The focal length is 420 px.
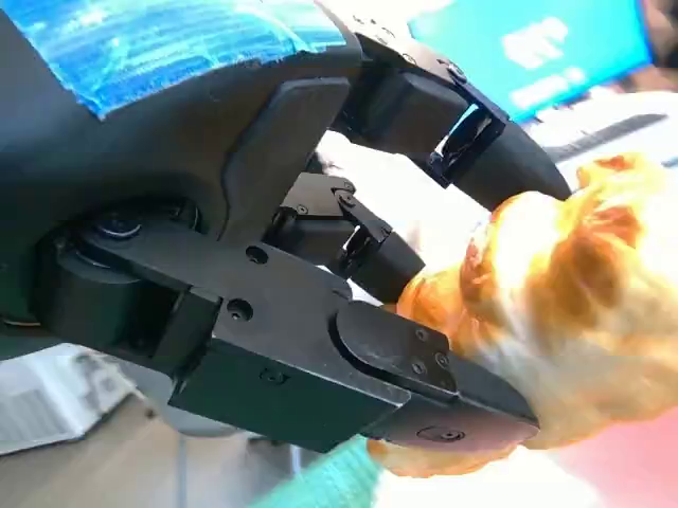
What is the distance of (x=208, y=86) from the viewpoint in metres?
0.055

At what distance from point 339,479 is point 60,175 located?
1.212ft

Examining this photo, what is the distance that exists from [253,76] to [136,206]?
26mm

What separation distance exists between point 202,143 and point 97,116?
1.4cm

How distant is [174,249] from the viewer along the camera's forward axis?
0.062m

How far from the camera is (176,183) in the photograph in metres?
0.063

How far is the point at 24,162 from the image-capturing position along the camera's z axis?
0.159 ft

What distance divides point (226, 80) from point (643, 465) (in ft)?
1.086

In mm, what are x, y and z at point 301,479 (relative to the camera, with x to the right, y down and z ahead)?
(-33, 204, 376)

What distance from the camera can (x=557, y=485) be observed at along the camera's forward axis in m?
0.270

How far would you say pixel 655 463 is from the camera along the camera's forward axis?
0.849 feet

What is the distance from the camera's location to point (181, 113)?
55mm

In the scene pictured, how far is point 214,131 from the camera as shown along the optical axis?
2.37 inches

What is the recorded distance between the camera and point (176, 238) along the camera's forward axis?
6.3cm

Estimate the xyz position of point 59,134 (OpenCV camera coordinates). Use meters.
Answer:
(-0.033, -0.014, 0.049)

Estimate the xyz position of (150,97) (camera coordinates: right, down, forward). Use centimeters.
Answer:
(-2.3, -2.0, 5.2)

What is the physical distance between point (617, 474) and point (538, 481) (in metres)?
0.047
